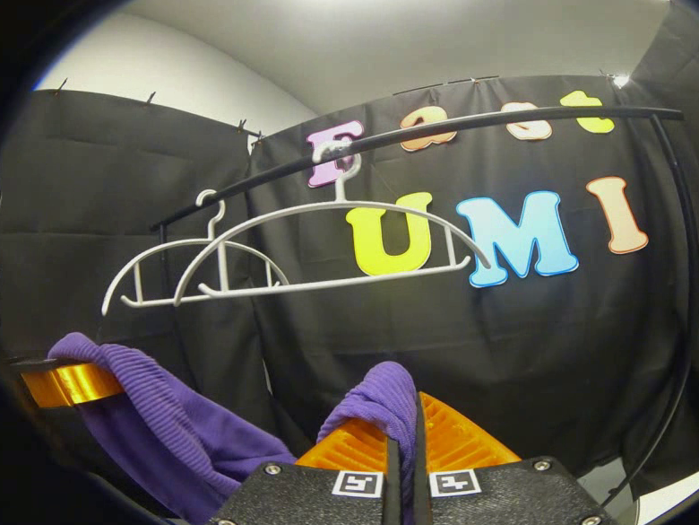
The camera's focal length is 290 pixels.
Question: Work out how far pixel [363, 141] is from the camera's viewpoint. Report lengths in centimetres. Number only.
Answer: 31.4

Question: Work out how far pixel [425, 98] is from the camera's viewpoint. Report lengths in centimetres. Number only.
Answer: 100.5

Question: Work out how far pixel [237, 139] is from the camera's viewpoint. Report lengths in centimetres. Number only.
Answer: 133.3

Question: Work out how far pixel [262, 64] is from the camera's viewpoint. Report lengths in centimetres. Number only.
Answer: 182.2

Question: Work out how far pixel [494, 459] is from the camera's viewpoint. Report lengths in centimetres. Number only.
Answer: 6.6

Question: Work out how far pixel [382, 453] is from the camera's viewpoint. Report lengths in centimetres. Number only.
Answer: 8.3

